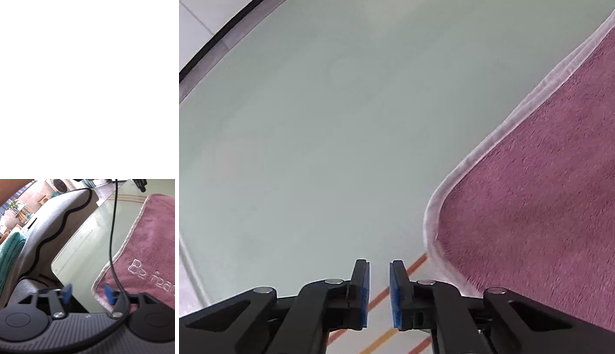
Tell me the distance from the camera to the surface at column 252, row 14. 122.7 cm
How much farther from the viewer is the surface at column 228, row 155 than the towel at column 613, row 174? 9.5 cm
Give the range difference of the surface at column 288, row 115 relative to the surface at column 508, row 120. 5.4 cm
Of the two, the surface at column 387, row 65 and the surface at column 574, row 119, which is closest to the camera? the surface at column 574, row 119
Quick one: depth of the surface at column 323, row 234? 21.1 cm
